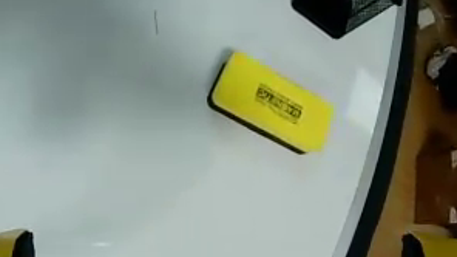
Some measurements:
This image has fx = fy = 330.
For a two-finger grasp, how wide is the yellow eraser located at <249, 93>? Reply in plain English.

That'd be about 5.4 cm.

